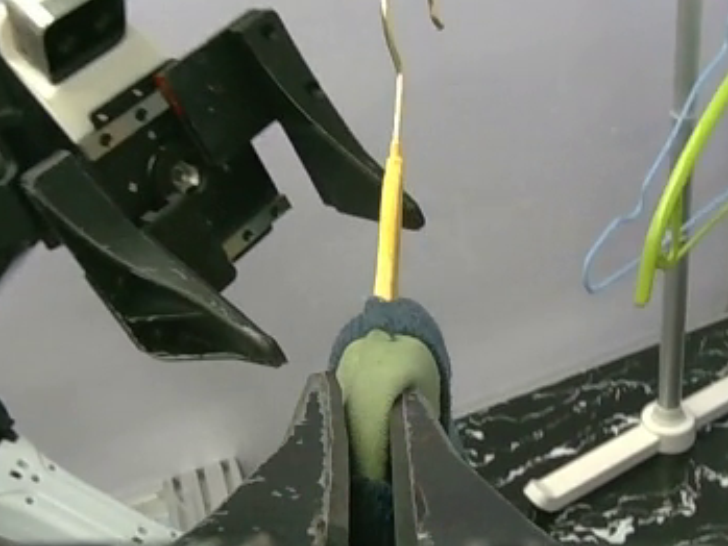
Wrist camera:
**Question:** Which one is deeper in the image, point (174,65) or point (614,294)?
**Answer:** point (614,294)

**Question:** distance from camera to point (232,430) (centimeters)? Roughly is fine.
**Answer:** 97

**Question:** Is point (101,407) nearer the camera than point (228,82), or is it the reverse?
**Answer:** point (228,82)

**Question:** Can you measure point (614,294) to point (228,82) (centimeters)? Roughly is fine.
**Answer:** 79

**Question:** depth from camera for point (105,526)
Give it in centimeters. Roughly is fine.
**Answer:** 63

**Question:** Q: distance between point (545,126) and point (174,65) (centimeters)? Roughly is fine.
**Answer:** 63

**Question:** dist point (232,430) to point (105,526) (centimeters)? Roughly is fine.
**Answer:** 34

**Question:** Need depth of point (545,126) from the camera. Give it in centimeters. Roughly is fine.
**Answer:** 92

